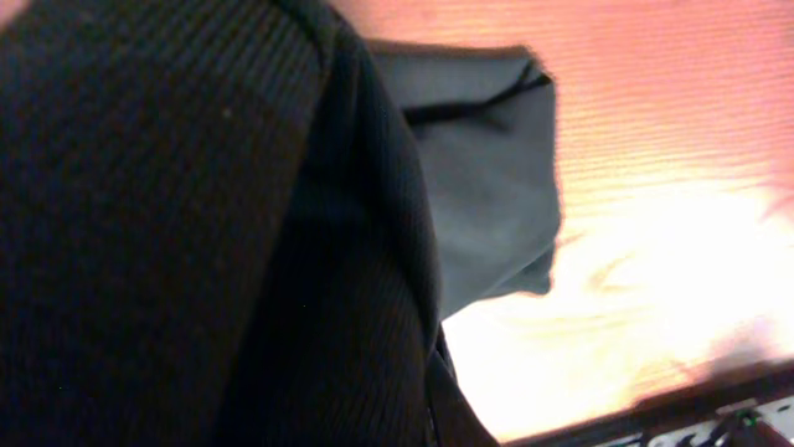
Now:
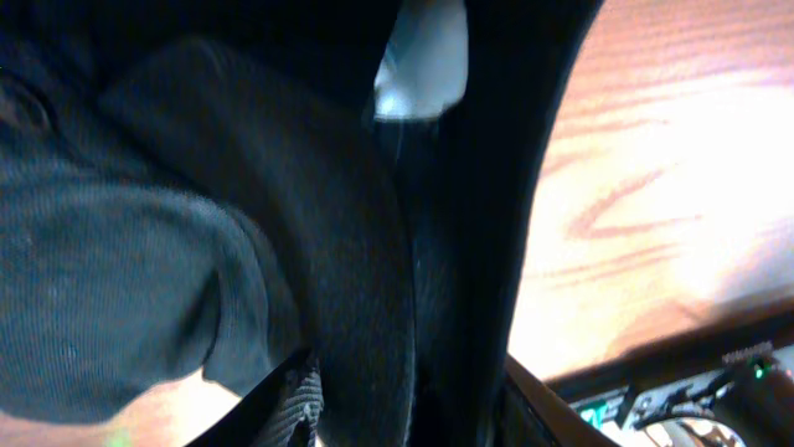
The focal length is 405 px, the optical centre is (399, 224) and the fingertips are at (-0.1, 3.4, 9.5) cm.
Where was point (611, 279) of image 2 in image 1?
[620, 329]
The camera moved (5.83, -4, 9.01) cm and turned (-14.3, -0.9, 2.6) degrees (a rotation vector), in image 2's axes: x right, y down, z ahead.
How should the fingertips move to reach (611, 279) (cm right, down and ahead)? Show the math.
In image 1: (620, 329)
Lens distortion: small
With the camera's turn undone = (620, 329) rotated by (14.3, 0.9, -2.6) degrees = (624, 216)
Parallax in y = 216 - 279 = -63 px
Pixels from centre = 216 - 224 = -8 px
Depth = (focal length × move down - pixels from centre × move ahead) / parallax = (405 × (-4) - (-8) × 9.01) / (-63) = (-1620 - (-72.08)) / (-63) = -1547.92 / (-63) = 24.6 cm
Right of the camera = (x - centre x) × depth / focal length = (611 - 399) × 24.6 / 405 = 12.9 cm
Down from the camera = (y - centre y) × depth / focal length = (279 - 224) × 24.6 / 405 = 3.3 cm
Offset = (right, down, depth) - fingertips = (12.9, 3.3, 24.6) - (-0.1, 3.4, 9.5) = (13.0, -0.1, 15.1) cm
Would the fingertips close on that exact spot? no
